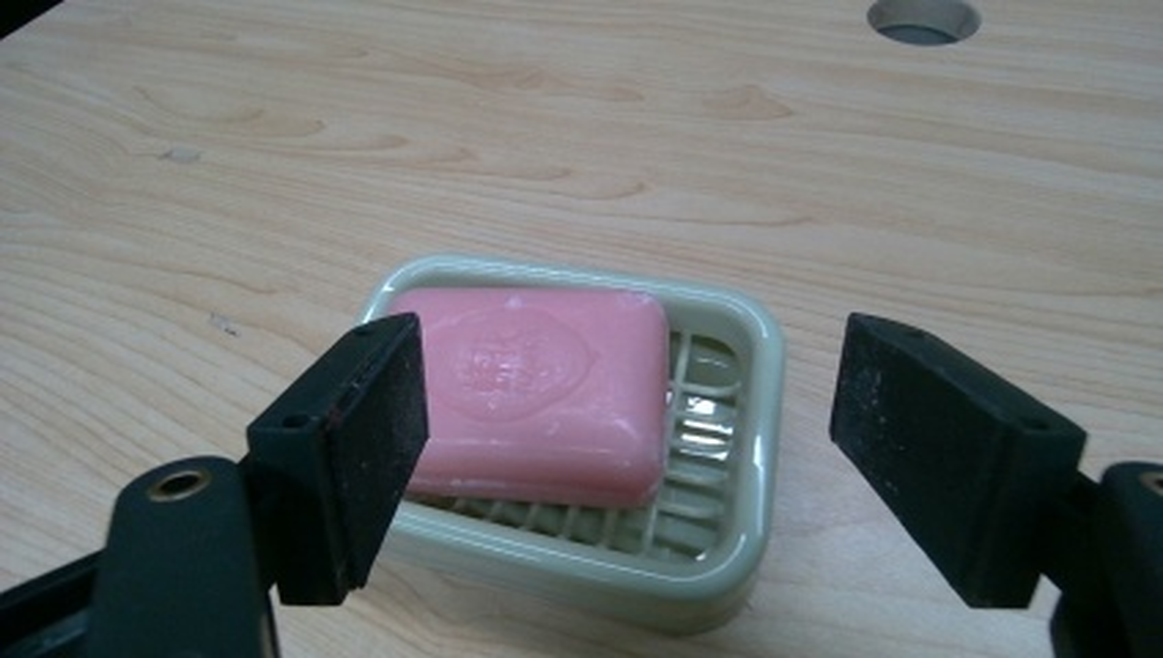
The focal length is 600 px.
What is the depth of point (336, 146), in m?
0.280
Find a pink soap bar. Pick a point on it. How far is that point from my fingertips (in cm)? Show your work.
Where the fingertips would meet: pixel (627, 363), depth ≈ 11.2 cm
Pink soap bar: pixel (547, 357), depth ≈ 14.6 cm
Ahead = object depth - fingertip depth = 14.6 - 11.2 = 3.4 cm
Right of the fingertips ≈ -1.7 cm
Down from the fingertips ≈ 0.1 cm
Total distance = sqrt(ahead^2 + right^2 + down^2) = sqrt(3.4^2 + (-1.7)^2 + 0.1^2) = 3.8 cm
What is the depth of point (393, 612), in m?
0.158
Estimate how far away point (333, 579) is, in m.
0.068
